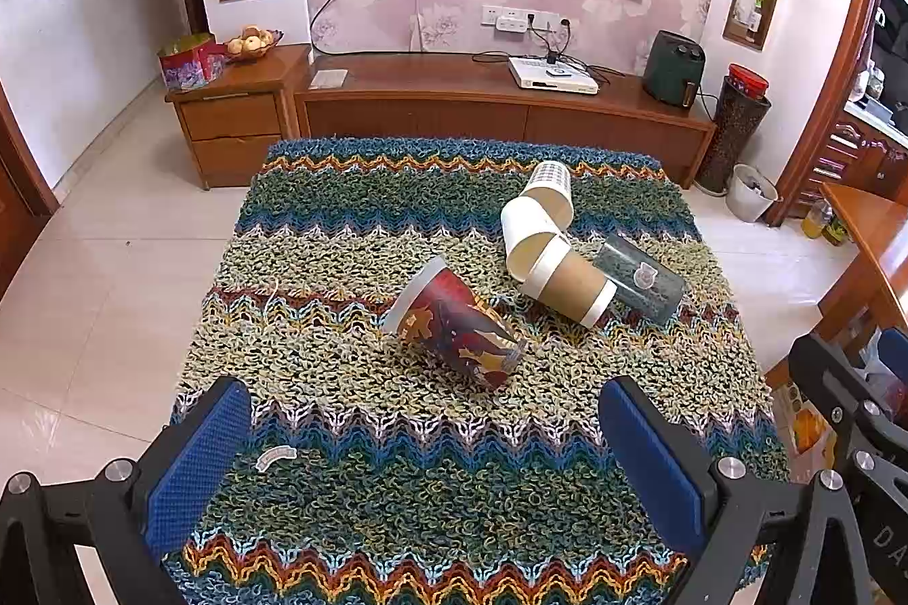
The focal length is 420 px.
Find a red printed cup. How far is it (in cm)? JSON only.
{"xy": [461, 333], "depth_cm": 34.3}
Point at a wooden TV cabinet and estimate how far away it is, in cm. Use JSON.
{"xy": [488, 106], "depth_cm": 142.3}
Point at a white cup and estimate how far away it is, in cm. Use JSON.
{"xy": [528, 232], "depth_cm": 41.7}
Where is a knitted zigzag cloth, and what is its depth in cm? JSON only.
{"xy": [420, 486], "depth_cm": 31.6}
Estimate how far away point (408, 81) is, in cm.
145.3
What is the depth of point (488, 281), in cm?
46.1
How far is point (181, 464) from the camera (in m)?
0.070
